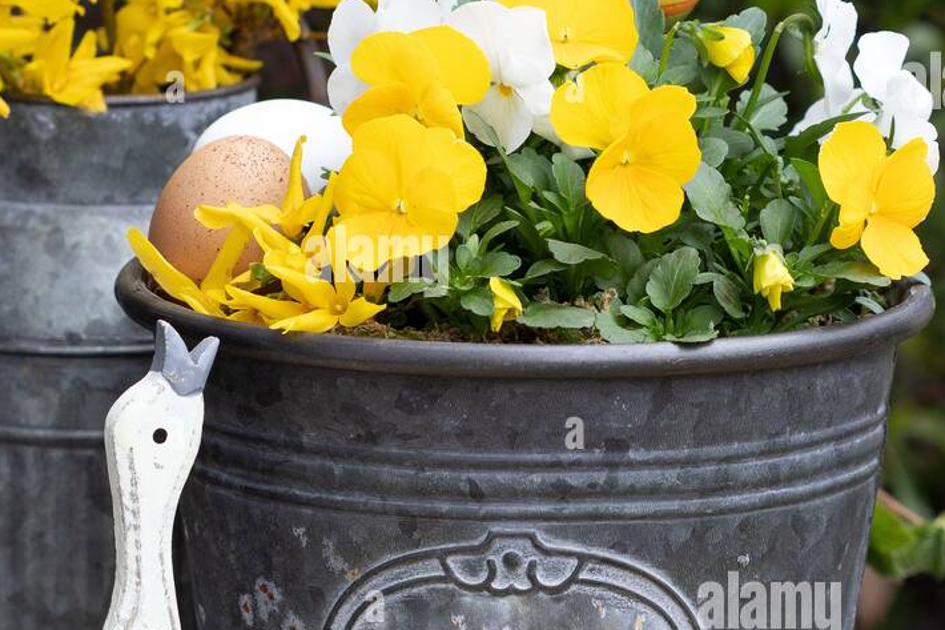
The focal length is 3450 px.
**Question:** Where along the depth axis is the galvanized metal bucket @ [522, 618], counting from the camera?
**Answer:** 1.024m or so.

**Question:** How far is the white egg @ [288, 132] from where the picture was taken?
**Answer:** 1.093m, roughly.

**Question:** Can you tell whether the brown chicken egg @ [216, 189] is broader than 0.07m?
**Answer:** No.

